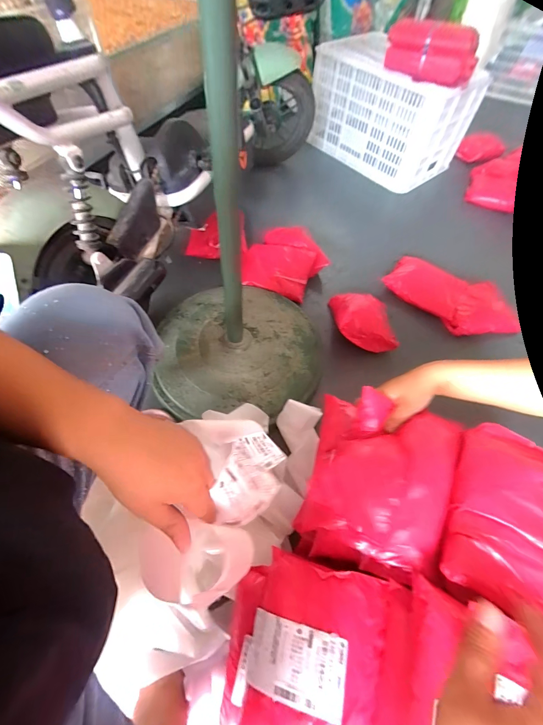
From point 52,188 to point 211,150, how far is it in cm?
42.9

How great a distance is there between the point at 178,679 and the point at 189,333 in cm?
63.7

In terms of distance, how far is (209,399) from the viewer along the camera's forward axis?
694 millimetres

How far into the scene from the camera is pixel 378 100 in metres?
1.165

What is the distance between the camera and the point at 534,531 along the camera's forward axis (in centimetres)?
36.2

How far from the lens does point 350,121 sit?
4.300 feet

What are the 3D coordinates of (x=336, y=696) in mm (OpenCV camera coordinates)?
(77, 396, 363)

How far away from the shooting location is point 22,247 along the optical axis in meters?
0.514

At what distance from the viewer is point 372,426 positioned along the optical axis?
469 mm

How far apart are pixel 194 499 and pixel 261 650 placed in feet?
1.004

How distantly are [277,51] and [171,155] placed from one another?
55.8 cm

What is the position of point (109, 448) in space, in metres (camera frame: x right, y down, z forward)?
(-0.124, 0.065, 0.233)

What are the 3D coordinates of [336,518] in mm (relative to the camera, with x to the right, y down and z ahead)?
(94, 229, 447)

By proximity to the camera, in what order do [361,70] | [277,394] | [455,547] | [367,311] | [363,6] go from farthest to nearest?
[363,6], [361,70], [367,311], [277,394], [455,547]

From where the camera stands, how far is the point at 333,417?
553mm

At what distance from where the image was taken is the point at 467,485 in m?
0.408

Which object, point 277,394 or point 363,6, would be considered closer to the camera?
point 277,394

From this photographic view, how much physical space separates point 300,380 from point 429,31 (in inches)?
50.17

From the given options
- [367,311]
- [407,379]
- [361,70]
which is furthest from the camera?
[361,70]

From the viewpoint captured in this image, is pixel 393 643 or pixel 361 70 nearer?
pixel 393 643

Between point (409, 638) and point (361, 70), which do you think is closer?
point (409, 638)

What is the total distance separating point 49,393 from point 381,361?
2.765 ft

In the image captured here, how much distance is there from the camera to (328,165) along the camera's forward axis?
1.328m
